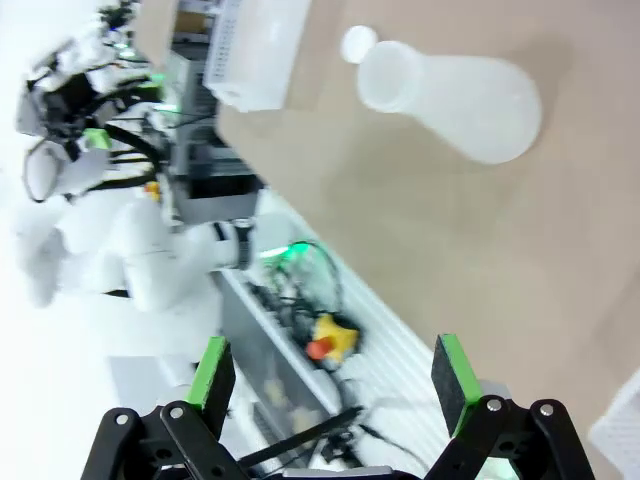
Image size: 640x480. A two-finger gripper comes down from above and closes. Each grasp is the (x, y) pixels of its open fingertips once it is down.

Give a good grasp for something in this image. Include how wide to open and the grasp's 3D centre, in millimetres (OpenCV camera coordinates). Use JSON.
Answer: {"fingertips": [[417, 134], [444, 42]], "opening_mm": 68, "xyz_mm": [73, -105, 219]}

